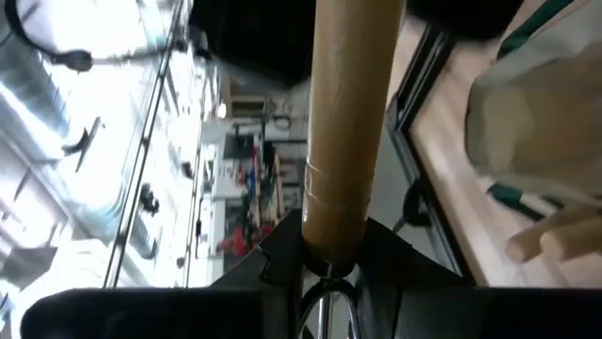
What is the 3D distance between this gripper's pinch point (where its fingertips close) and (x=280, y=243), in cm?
3.7

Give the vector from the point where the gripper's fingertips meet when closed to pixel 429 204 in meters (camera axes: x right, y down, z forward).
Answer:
(0.236, 0.044, 0.482)

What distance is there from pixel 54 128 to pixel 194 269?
7.193 ft

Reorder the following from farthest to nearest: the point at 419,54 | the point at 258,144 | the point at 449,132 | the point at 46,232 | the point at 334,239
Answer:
the point at 258,144, the point at 46,232, the point at 419,54, the point at 449,132, the point at 334,239

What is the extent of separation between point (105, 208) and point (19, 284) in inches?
40.21

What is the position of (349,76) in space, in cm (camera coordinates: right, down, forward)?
(1.0, -2.1, 6.6)

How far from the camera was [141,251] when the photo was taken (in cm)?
359.4

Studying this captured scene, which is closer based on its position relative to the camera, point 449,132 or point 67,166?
point 449,132

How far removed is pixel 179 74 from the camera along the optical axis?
13.311 ft

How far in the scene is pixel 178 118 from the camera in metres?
4.138

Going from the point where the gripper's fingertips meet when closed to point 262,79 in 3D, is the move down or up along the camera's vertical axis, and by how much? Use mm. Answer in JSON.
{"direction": "up", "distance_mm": 65}

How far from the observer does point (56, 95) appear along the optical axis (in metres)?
2.413

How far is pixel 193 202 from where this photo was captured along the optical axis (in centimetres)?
405.6

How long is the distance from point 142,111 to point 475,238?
12.667 feet

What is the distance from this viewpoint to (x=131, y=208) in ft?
10.253

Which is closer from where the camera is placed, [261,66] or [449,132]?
[261,66]

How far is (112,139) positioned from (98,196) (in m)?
0.604

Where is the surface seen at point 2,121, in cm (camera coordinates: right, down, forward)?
(-208.6, -35.6, 209.1)

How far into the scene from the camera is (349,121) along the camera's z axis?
70mm

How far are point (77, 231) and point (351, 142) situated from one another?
339.4cm

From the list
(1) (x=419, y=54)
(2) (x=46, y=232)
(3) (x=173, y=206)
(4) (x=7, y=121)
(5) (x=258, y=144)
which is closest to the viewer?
(1) (x=419, y=54)

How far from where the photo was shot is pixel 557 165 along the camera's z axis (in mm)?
243

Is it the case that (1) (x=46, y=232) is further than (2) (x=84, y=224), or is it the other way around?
(2) (x=84, y=224)

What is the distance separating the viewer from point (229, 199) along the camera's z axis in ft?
13.530

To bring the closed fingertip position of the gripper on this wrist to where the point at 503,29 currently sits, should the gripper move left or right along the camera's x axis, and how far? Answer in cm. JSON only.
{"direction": "right", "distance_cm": 7.9}

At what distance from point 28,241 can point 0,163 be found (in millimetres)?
601

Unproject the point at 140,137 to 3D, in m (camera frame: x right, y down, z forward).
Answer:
(-1.856, -0.393, 3.458)
